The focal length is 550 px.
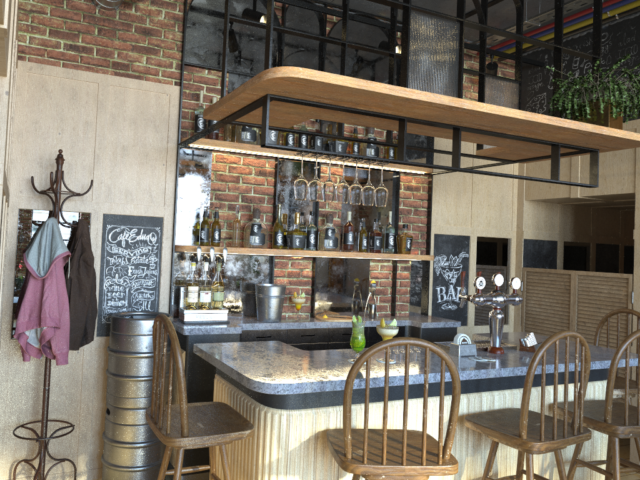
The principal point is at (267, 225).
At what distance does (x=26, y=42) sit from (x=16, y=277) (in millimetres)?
1409

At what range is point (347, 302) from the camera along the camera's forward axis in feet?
13.8

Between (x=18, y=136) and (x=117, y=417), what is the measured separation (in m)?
1.74

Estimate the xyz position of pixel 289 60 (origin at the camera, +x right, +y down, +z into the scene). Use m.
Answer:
(0.15, -1.20, 4.02)

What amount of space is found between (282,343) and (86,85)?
6.53 ft

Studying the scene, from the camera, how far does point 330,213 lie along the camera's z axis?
402 centimetres

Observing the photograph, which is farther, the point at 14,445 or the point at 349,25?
the point at 349,25

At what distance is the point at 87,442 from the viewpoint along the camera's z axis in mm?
3393

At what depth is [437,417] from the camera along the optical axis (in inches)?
98.6

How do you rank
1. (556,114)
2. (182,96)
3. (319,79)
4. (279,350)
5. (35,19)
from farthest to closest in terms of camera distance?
1. (182,96)
2. (35,19)
3. (556,114)
4. (279,350)
5. (319,79)

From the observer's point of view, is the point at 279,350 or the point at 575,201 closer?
the point at 279,350

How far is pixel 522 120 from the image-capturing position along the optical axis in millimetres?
2627

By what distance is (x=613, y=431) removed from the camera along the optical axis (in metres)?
2.44

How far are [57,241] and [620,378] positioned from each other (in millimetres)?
3465

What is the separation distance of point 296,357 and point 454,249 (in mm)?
2576

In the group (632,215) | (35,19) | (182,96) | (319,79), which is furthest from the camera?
(632,215)

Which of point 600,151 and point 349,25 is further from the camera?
point 349,25

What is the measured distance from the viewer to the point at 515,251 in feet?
16.2

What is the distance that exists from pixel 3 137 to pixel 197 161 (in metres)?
1.98

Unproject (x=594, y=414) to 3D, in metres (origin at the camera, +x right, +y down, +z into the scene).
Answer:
(1.55, 0.90, 2.62)

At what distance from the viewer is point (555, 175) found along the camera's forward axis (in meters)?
3.10

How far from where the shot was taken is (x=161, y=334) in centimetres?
223

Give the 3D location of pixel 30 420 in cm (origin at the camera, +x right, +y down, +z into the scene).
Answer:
(-141, 116, 327)
